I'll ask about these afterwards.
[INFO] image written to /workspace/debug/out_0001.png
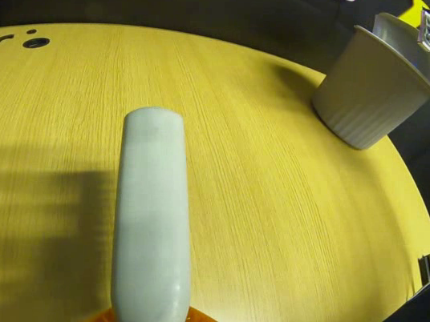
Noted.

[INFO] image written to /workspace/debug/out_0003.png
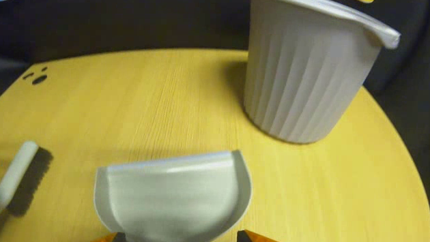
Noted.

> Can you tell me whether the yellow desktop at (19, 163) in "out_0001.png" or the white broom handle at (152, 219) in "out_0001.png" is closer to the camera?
white broom handle
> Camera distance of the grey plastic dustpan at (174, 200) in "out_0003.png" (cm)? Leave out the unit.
26.6
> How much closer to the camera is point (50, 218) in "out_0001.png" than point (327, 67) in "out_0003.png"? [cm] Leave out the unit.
4.9
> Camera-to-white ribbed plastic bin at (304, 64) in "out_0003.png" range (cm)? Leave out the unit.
25.4
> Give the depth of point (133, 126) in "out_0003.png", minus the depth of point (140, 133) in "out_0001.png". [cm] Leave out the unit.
24.1
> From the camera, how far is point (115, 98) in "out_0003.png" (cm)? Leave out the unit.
43.6
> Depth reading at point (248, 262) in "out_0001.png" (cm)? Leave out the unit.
24.7
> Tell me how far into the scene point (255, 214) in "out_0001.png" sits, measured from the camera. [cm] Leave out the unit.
28.8
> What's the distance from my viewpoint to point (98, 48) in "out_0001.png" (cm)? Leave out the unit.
40.3
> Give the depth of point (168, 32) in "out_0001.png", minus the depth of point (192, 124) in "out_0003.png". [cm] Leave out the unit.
15.5
